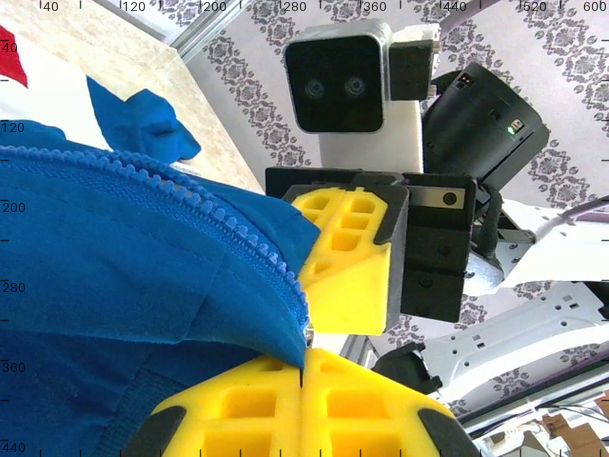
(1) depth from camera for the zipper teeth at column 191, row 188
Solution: Measured from the camera, the zipper teeth at column 191, row 188 is 3.3 inches away.
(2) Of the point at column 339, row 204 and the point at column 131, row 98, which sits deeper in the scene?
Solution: Looking at the point at column 339, row 204 and the point at column 131, row 98, the one further back is the point at column 131, row 98.
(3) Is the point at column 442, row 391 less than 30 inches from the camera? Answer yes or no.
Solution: Yes
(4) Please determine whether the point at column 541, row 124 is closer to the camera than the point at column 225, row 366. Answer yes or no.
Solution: No
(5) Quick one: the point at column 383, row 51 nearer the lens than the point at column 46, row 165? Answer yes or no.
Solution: No
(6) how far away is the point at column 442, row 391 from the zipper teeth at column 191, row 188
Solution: The estimated distance from the point at column 442, row 391 to the zipper teeth at column 191, row 188 is 16.9 inches.
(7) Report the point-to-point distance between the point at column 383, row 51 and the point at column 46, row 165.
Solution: A string stretched from the point at column 383, row 51 to the point at column 46, row 165 would measure 4.9 inches.
